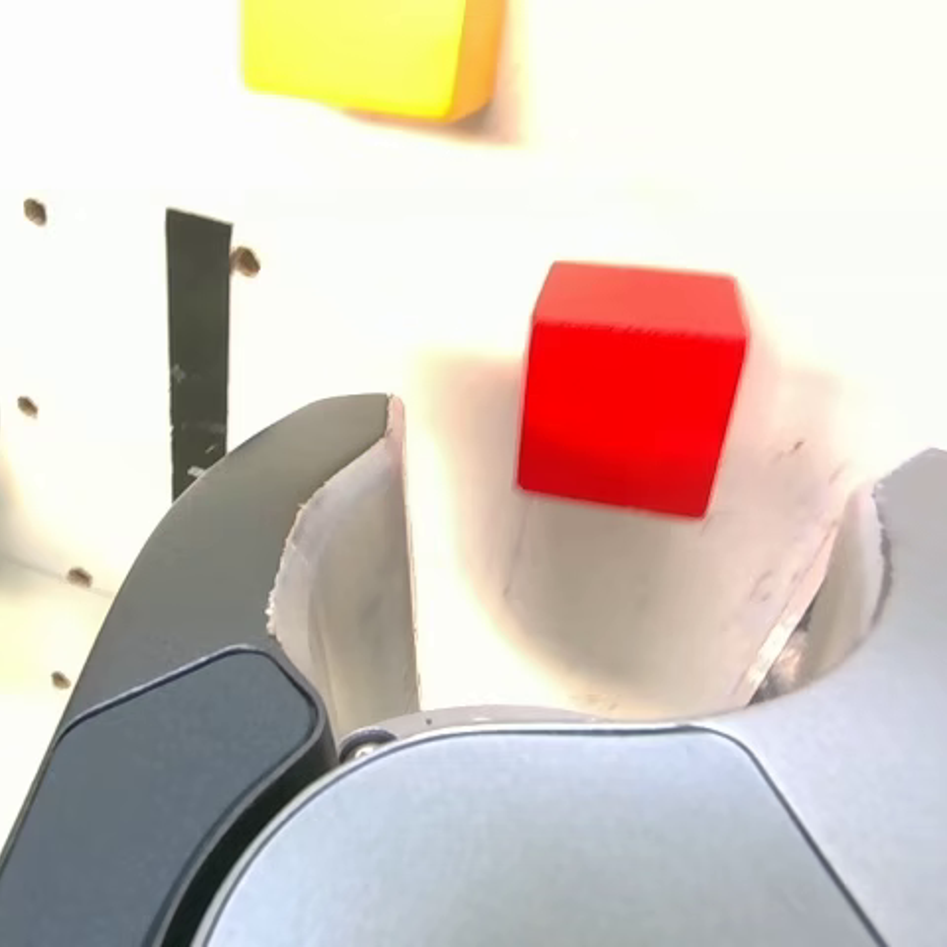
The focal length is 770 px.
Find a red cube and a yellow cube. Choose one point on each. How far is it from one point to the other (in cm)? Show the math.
Red cube: at (636, 385), depth ≈ 14.8 cm
Yellow cube: at (364, 50), depth ≈ 13.1 cm
Offset in the image plane ≈ 7.6 cm
Depth offset = 14.8 − 13.1 = 1.7 cm
Straight-line distance = √(offset in the image plane² + depth offset²) = √(7.6² + 1.7²) = 7.8 cm
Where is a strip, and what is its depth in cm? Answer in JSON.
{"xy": [196, 346], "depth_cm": 22.0}
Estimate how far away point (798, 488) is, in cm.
19.0
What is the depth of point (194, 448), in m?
0.239
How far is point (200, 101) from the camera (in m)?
0.185
